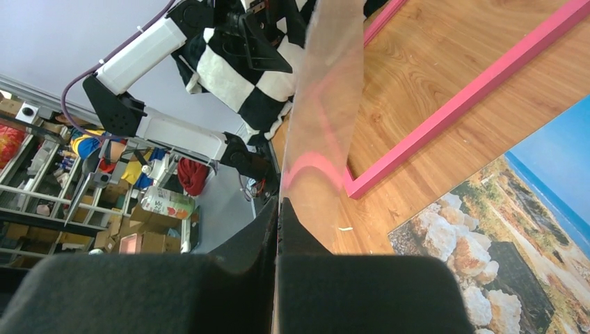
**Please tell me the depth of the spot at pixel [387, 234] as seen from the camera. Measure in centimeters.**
About 46.2 cm

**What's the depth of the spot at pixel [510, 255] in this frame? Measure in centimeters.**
About 33.2 cm

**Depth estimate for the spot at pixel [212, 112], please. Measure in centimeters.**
About 102.7 cm

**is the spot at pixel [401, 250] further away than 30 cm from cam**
Yes

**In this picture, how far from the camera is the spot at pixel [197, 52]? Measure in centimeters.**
About 77.2 cm

